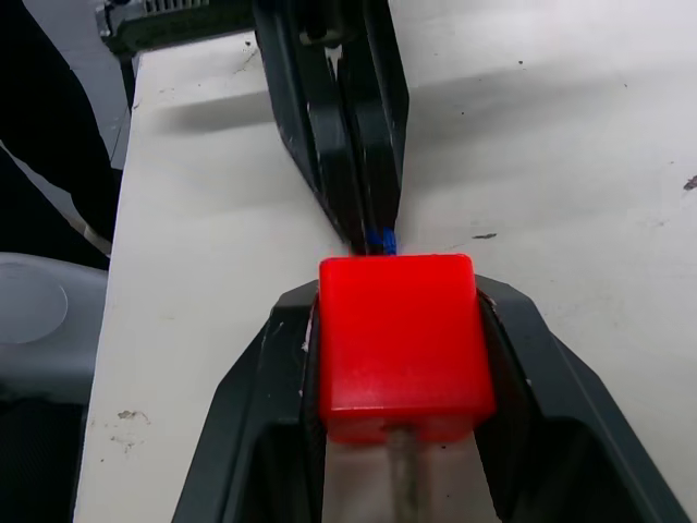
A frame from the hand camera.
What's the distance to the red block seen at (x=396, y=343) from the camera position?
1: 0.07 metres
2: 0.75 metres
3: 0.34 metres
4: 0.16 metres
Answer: 1: 0.07 metres
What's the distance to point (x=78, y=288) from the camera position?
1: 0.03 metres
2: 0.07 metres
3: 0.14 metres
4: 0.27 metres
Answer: 4: 0.27 metres
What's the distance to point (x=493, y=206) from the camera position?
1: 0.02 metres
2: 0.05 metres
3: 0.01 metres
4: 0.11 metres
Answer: 4: 0.11 metres
